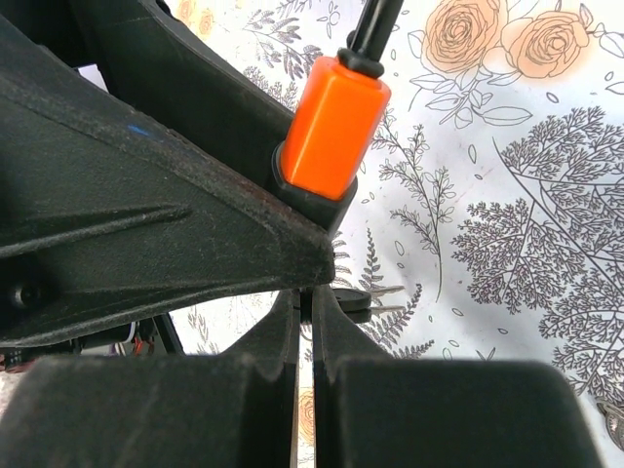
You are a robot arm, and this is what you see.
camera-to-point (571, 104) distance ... 15.1 cm
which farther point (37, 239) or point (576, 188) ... point (576, 188)
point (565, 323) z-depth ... 15.3 cm
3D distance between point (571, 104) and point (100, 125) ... 16.7 cm
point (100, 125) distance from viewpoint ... 6.9 cm
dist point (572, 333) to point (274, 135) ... 14.0 cm
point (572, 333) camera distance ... 15.2 cm
